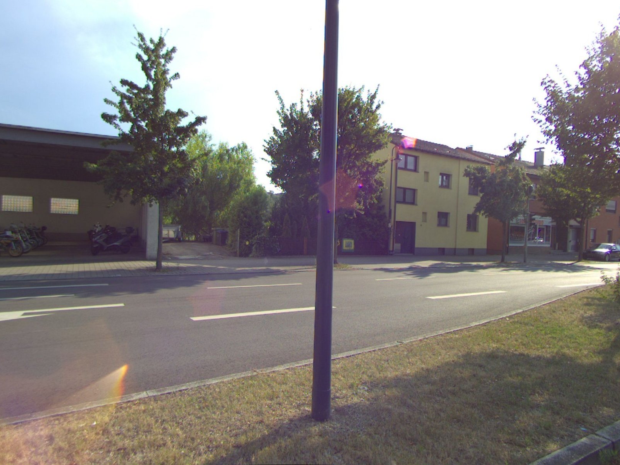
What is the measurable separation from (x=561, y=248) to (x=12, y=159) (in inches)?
1775

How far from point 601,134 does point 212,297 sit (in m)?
7.64

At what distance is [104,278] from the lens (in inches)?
429

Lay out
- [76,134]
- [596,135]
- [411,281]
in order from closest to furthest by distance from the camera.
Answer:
[596,135] → [411,281] → [76,134]

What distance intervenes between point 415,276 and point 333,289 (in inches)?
195

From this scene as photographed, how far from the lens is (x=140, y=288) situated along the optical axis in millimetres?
9330

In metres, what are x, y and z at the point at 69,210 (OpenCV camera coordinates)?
(-20.42, -1.78, 31.54)

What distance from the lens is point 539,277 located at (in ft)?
48.4

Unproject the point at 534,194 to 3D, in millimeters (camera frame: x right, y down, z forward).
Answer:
(20019, -3272, 35117)

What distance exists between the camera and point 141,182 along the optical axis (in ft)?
46.3

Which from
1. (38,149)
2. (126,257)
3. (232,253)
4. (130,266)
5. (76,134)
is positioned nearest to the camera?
(130,266)

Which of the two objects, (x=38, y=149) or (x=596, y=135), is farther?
(x=38, y=149)

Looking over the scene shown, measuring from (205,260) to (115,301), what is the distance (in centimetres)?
934

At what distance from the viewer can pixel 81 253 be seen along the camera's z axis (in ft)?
56.1

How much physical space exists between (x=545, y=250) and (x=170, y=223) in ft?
109

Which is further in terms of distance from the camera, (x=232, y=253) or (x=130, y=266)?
(x=232, y=253)

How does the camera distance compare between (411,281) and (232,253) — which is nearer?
(411,281)

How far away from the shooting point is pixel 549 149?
7.83 metres

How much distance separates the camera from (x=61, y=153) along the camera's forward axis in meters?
18.5

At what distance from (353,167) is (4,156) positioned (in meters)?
19.0

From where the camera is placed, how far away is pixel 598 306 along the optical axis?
789 cm

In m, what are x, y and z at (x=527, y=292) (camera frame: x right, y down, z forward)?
(5.77, 1.54, 10.40)

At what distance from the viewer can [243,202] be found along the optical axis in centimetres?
2339
